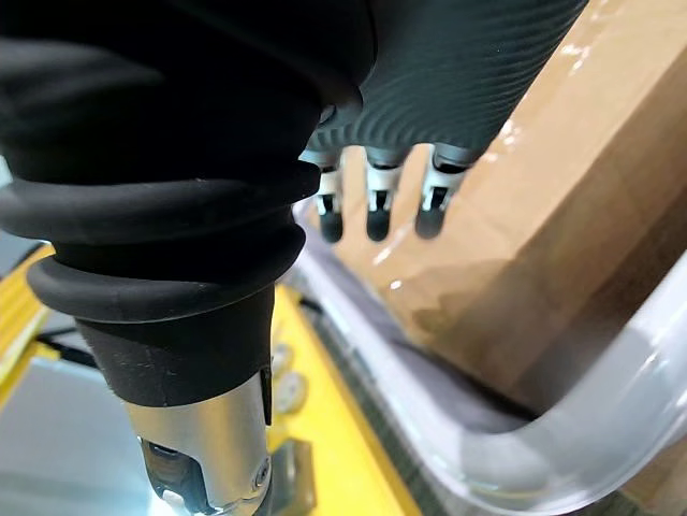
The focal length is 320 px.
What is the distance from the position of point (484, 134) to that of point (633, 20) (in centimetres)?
14.5

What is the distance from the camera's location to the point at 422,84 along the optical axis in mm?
74

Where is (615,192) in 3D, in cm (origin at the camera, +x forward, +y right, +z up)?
(17.4, 15.0, 4.3)

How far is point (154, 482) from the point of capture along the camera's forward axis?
0.078 metres

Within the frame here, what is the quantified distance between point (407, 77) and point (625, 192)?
170 mm

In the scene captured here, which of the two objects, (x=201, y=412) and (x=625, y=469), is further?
(x=625, y=469)

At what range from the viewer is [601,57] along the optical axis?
0.548ft

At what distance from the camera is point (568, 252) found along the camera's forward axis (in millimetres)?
187

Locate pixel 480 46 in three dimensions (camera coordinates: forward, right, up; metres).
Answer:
(0.064, 0.028, 0.045)

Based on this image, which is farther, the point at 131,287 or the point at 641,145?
the point at 641,145

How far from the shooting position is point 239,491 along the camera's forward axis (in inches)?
3.34

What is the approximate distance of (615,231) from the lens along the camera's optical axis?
0.175 metres

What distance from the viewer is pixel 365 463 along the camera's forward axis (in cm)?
51.3

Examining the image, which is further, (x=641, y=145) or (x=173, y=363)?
(x=641, y=145)

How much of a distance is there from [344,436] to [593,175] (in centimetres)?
51.0

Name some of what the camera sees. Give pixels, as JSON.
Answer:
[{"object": "cardboard box", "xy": [558, 215]}]

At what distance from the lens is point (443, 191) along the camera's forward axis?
5.31 inches
